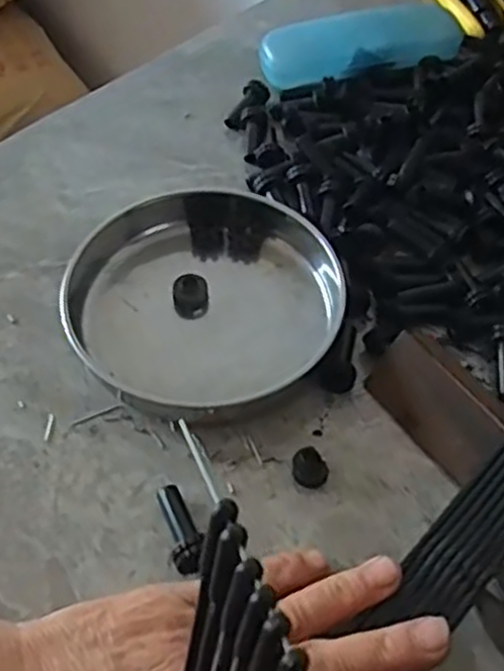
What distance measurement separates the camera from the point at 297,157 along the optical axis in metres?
0.47

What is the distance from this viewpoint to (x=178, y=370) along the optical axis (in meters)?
0.40

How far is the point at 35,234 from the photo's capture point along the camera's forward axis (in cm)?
45.0

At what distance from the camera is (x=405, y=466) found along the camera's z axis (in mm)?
361

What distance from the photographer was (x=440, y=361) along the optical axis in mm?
364

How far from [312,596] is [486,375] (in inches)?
6.15

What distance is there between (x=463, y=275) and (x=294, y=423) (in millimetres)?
127

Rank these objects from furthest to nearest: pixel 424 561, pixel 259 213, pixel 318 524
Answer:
1. pixel 259 213
2. pixel 318 524
3. pixel 424 561

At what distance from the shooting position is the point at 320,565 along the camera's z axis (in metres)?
0.32

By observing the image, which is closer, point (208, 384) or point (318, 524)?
point (318, 524)

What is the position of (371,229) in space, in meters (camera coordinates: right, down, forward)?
(0.069, -0.061, 0.431)

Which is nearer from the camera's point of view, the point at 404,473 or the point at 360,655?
the point at 360,655

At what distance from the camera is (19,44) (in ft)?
3.98

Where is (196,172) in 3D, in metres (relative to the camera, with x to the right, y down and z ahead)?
(-0.035, -0.105, 0.485)

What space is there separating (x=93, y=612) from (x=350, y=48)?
15.99 inches

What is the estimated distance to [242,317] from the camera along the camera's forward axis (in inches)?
16.40

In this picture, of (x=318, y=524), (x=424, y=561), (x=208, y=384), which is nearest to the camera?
(x=424, y=561)

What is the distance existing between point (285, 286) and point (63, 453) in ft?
0.49

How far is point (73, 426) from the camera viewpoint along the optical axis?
1.228 feet

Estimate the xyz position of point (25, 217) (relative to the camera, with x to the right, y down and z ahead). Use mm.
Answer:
(-135, -71, 458)

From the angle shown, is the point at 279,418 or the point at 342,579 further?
the point at 279,418

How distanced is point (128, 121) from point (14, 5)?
35.04 inches

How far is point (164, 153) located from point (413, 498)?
0.28 metres
